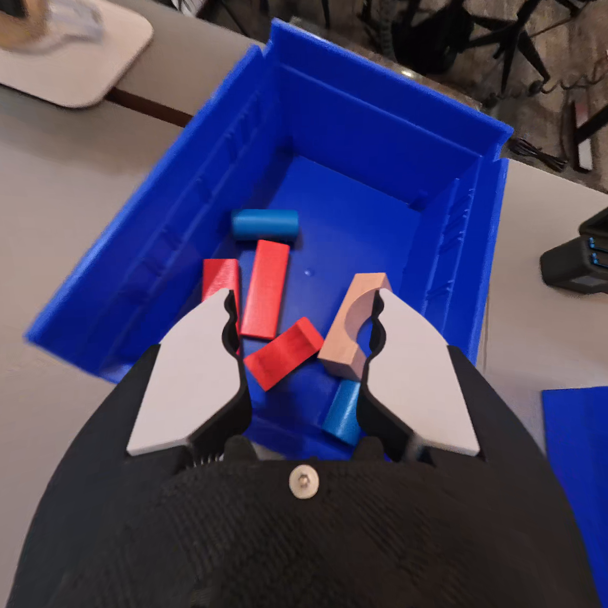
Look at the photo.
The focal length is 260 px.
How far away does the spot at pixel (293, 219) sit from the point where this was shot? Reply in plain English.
Depth: 0.235 metres.
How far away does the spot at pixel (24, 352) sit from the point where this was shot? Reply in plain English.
Depth: 0.203 metres.
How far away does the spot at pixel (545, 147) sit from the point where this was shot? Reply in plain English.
Depth: 1.471 metres.
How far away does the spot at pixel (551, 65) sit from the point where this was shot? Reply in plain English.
Depth: 1.719 metres.
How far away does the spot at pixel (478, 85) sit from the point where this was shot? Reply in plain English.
Depth: 1.528 metres.
